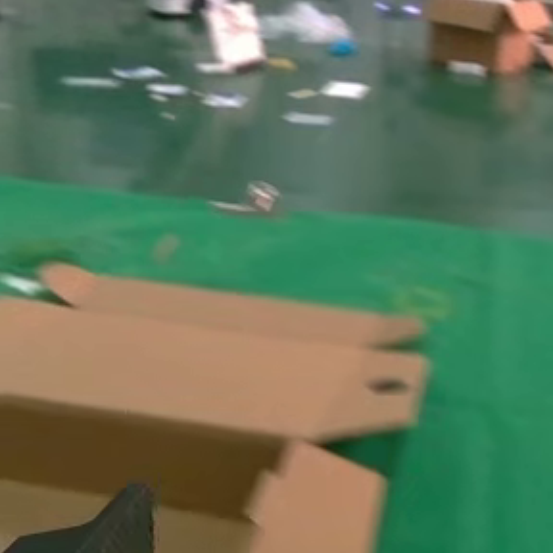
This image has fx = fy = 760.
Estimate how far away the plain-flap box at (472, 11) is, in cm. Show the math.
Physical span ≈ 72.4 cm
Edge pixels: (425, 6), (551, 20)
Span in the image = sqrt((551 - 425)^2 + (20 - 6)^2) = 127 px
Depth = focal length * physical span / span in the image = 760 * 72.4 / 127 = 433.3 cm
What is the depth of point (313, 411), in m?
0.415
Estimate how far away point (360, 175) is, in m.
2.784
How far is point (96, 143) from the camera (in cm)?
292.6
